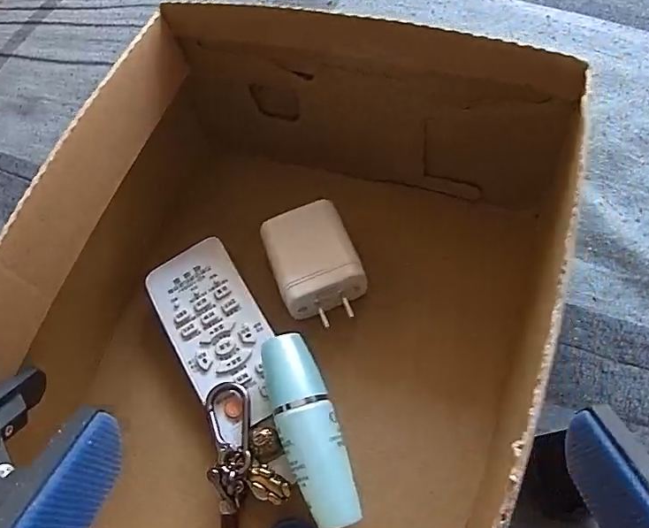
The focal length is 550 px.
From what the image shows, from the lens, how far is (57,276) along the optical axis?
0.745ft

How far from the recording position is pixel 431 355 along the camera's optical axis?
0.866 feet

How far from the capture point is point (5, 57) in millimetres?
457

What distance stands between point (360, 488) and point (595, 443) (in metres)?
0.165

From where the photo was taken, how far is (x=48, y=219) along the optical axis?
0.218 metres

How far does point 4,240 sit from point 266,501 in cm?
16.7

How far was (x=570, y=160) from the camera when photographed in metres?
0.197

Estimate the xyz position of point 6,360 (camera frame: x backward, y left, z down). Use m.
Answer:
(-0.208, 0.140, 0.043)

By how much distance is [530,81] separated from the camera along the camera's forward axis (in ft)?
0.700

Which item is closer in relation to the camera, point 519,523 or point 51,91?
point 519,523

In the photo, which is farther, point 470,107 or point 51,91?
point 51,91

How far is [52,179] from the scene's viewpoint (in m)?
0.217

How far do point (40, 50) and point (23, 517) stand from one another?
0.507m

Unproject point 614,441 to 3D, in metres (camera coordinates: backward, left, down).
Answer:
(-0.088, -0.054, 0.034)

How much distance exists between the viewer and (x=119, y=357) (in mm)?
287

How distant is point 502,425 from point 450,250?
0.354ft

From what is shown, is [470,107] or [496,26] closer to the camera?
[470,107]

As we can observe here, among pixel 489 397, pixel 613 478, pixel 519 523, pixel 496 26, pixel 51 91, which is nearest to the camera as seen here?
pixel 613 478

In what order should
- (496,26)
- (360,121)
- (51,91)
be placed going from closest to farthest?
(360,121) → (496,26) → (51,91)

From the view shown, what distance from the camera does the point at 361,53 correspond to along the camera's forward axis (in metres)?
0.237

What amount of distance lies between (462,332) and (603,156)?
0.474ft

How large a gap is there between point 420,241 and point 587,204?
0.100 metres

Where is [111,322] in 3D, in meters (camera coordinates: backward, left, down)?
(-0.290, 0.120, 0.033)
